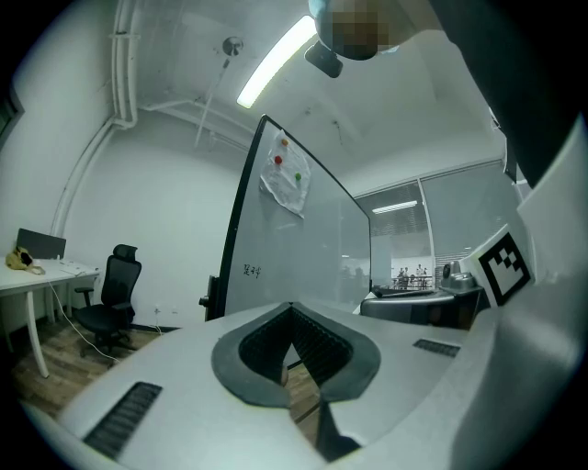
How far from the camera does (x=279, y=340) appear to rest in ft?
0.275

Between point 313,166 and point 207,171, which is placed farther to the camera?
point 207,171

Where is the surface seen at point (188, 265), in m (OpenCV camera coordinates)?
(-1.517, 0.446, 1.711)

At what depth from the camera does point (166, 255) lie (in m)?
1.511

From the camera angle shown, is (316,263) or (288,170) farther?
(316,263)

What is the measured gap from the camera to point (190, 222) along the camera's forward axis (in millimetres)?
1787

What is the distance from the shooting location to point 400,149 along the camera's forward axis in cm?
161.7

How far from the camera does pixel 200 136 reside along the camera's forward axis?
6.269ft

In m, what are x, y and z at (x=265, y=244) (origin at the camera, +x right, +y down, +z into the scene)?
(-0.075, 0.026, 0.375)

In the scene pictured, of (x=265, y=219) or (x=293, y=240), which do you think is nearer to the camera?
(x=265, y=219)

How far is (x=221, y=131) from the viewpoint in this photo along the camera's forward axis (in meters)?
1.950

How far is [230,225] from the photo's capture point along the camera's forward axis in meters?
0.309

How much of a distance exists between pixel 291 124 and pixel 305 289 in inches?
109.79

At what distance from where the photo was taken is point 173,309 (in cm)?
145.4

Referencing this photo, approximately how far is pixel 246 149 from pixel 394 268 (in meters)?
3.166

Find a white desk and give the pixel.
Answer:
[43, 279]

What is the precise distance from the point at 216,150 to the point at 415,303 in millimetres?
3025

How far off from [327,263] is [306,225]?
21.0cm
